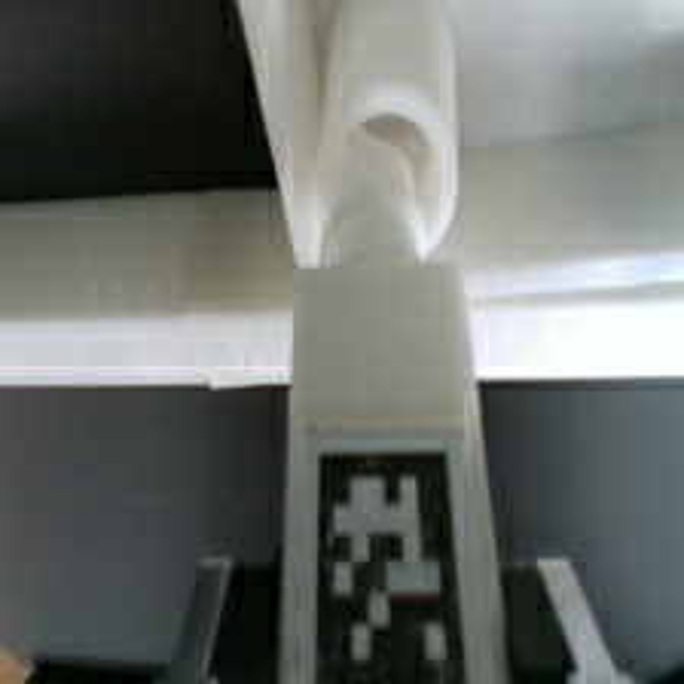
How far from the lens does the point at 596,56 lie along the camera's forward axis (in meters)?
0.125

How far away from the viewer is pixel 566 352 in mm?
138

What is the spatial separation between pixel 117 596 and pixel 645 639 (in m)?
0.367

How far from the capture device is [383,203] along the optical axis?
3.54 inches

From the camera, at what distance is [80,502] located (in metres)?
0.288

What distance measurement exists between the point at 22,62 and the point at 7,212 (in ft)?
0.140

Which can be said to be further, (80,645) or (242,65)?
(80,645)

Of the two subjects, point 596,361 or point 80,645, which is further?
point 80,645

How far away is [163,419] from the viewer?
234 millimetres

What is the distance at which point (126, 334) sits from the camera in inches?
6.00

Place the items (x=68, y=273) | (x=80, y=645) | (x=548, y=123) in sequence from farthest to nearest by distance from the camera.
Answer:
(x=80, y=645) > (x=68, y=273) > (x=548, y=123)

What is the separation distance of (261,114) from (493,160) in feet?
0.224

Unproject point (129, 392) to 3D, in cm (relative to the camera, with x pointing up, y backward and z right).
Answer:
(-1.5, -22.6, -10.1)

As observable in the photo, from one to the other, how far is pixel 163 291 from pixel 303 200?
0.192ft

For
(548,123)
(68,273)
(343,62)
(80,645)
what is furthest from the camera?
(80,645)

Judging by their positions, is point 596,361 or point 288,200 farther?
point 596,361

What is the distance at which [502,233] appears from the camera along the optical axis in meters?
0.128

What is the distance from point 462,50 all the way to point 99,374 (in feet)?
0.423

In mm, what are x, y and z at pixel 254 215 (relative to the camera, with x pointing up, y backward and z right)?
(22, -156, -30)

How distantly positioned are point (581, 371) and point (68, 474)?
0.262 meters

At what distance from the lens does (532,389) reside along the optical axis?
19.6 cm

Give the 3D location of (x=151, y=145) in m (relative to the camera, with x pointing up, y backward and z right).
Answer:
(0.034, -0.153, -0.062)

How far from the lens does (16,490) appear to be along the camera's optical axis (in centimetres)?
28.9
